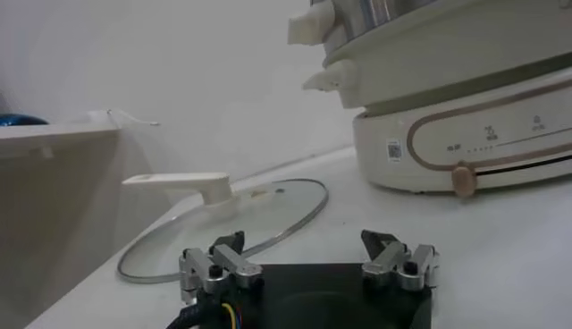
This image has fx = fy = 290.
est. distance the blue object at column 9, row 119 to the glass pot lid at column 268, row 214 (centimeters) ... 48
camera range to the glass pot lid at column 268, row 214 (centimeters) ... 38
